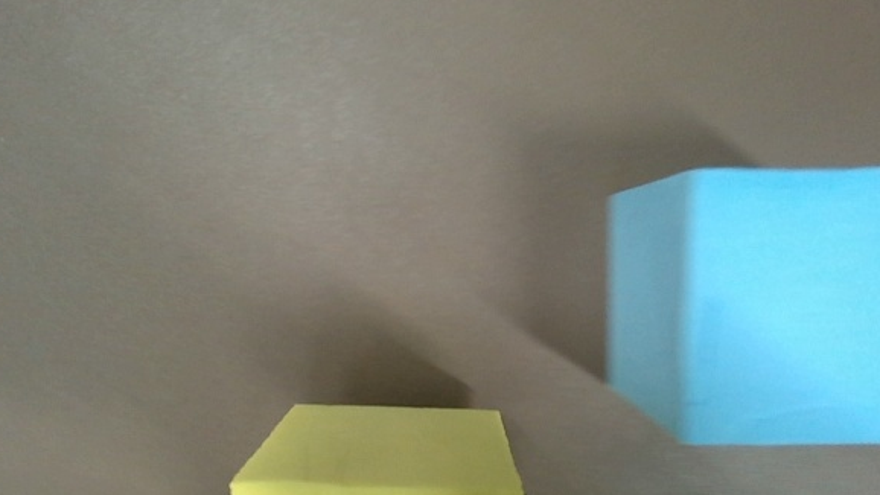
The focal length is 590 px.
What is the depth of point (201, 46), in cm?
17.9
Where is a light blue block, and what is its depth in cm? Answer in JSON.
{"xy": [757, 305], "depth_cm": 12.8}
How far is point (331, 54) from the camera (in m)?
0.179
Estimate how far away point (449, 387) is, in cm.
19.1
